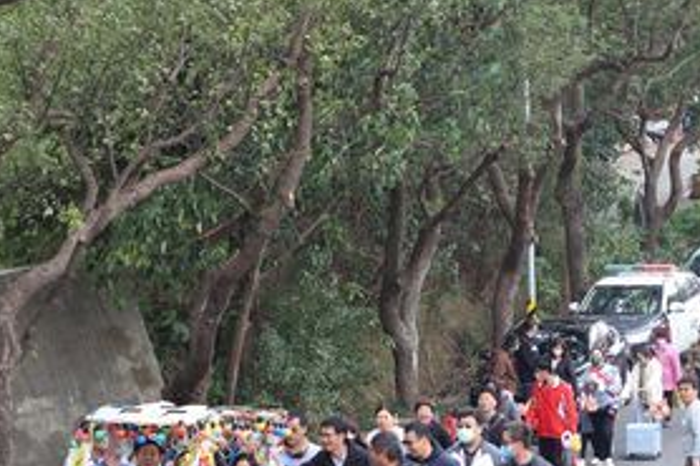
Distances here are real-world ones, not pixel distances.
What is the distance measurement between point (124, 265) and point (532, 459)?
37.7 ft

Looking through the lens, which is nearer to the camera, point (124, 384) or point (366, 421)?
point (124, 384)

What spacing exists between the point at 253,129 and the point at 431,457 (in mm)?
9429

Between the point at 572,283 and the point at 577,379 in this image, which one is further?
the point at 572,283

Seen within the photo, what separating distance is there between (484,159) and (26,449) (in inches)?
368

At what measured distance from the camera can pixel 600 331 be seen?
31602mm

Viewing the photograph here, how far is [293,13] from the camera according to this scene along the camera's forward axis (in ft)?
77.7

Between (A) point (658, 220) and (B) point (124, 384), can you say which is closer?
(B) point (124, 384)

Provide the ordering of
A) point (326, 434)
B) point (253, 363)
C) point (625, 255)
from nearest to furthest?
1. point (326, 434)
2. point (253, 363)
3. point (625, 255)

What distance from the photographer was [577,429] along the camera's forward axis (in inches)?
1000

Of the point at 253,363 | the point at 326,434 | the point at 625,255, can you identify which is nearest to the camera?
the point at 326,434

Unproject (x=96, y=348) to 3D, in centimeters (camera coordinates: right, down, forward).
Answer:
(-304, 140, 2649)

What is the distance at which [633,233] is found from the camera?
49.9 m

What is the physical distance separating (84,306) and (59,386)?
60.2 inches

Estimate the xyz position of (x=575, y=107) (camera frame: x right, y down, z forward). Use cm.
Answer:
(403, -226, 3890)

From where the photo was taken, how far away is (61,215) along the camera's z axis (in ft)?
82.8

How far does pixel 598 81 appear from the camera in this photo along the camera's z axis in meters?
40.4

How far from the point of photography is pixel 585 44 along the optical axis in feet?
113

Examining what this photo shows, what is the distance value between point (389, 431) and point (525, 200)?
1861cm

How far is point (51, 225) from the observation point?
27.9 meters

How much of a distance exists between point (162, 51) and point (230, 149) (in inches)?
75.7

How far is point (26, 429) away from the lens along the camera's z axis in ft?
80.5

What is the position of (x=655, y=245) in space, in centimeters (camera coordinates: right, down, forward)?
(679, 28, 4813)
